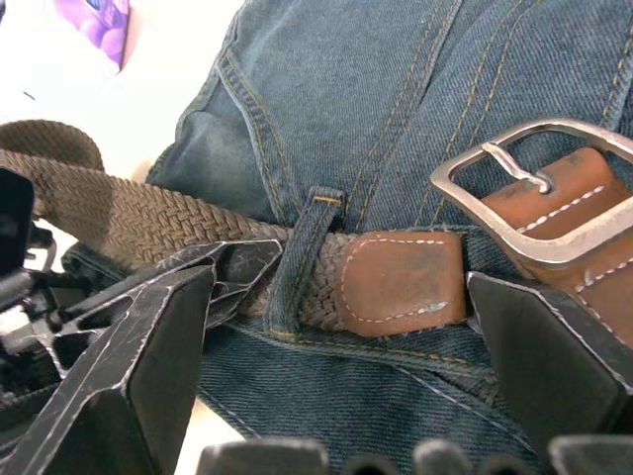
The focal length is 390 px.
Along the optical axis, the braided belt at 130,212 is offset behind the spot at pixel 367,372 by 4 cm.
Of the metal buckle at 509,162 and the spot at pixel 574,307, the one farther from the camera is the metal buckle at 509,162.
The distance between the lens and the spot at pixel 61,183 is 18 cm.
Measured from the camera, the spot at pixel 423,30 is 17 cm away.
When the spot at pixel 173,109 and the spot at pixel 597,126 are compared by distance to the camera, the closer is the spot at pixel 597,126.
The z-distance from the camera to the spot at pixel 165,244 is 15 cm.
